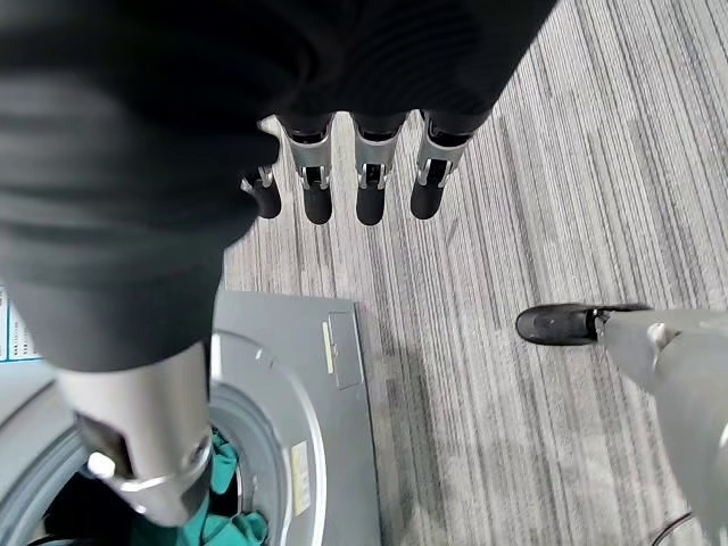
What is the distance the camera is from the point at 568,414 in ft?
1.807

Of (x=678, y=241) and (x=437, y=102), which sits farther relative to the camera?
(x=678, y=241)

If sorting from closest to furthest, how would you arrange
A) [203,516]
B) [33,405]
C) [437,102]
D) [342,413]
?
1. [437,102]
2. [33,405]
3. [203,516]
4. [342,413]

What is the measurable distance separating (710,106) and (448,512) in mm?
736

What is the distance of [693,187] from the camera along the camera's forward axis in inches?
19.90

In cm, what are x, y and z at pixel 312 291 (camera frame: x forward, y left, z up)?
(78.9, 7.6, -0.4)

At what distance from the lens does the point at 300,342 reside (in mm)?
558

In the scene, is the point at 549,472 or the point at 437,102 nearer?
the point at 437,102

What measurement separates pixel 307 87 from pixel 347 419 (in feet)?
2.016

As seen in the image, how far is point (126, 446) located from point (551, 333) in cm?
61.9

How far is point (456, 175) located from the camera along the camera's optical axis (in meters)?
0.655

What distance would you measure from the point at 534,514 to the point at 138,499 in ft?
2.193

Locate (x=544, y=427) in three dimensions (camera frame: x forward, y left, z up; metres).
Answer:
(0.563, -0.309, -0.215)

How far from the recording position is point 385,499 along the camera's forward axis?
67.4 cm

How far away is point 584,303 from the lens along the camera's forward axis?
55.5 centimetres

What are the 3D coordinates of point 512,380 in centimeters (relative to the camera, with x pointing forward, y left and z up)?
(58.7, -27.1, -14.9)

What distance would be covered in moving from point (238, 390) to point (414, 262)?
0.393m

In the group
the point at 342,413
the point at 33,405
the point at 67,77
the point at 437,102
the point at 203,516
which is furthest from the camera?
the point at 342,413

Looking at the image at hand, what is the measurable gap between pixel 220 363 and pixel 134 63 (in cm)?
42.8

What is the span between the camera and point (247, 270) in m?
0.895

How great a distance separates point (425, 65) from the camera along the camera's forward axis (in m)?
0.074

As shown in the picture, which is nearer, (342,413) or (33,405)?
(33,405)

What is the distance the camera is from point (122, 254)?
4.8cm
